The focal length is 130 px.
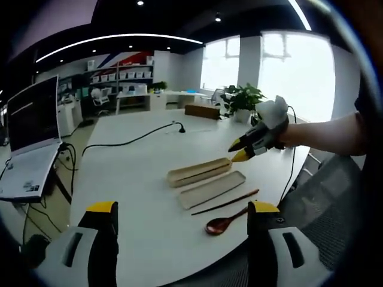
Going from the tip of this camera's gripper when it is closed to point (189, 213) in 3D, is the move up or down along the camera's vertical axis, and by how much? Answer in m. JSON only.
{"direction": "down", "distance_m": 0.115}

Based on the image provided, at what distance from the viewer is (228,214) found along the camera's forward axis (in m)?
0.275

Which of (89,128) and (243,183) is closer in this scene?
(243,183)

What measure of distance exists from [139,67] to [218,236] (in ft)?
20.344

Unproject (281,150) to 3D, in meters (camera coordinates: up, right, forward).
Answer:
(-0.033, 0.567, 0.617)

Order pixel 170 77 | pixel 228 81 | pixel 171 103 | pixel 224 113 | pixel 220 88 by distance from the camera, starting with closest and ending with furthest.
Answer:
pixel 224 113 < pixel 228 81 < pixel 220 88 < pixel 171 103 < pixel 170 77

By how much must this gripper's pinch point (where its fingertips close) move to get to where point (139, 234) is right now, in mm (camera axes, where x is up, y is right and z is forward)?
(-141, -104, 86)

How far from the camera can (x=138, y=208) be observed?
0.886ft

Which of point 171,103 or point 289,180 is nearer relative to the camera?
point 289,180

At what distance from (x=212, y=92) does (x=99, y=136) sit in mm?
3956

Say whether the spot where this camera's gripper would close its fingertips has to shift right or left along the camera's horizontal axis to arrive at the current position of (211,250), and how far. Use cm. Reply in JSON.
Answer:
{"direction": "right", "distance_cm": 5.1}

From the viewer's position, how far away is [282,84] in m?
1.842

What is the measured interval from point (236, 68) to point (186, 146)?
3453 mm

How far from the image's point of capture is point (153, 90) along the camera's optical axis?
10.313 ft

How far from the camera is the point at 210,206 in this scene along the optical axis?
300 millimetres

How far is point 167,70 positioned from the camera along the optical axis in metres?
5.165

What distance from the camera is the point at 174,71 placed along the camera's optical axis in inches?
209.60

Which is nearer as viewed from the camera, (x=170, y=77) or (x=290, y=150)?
(x=290, y=150)

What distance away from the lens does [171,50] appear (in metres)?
4.794

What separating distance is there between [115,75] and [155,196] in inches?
236.63

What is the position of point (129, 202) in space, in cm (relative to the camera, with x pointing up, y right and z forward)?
(-15.0, -15.5, 28.1)

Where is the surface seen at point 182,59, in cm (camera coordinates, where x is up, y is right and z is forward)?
(427.8, -29.7, 519.5)

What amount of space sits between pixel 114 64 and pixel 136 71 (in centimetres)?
121.4

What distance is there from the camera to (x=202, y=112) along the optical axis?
41.98 inches

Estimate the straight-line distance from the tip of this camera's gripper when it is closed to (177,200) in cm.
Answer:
21.0

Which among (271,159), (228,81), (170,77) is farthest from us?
(170,77)

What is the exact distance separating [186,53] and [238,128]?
5835 millimetres
